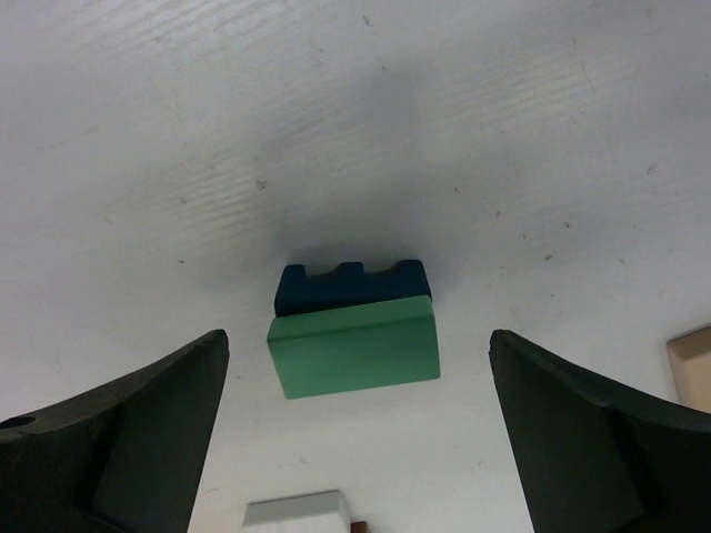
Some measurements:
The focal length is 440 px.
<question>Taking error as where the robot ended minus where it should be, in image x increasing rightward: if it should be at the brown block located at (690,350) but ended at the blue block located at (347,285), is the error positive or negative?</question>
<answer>Negative</answer>
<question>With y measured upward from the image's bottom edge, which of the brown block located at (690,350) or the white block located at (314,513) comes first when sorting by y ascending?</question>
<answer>The white block</answer>
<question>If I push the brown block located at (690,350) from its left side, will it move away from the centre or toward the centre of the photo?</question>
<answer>Away from the centre</answer>
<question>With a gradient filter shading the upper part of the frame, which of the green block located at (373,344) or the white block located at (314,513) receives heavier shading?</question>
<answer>The green block</answer>
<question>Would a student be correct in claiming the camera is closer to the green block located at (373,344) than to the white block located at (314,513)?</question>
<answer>Yes</answer>
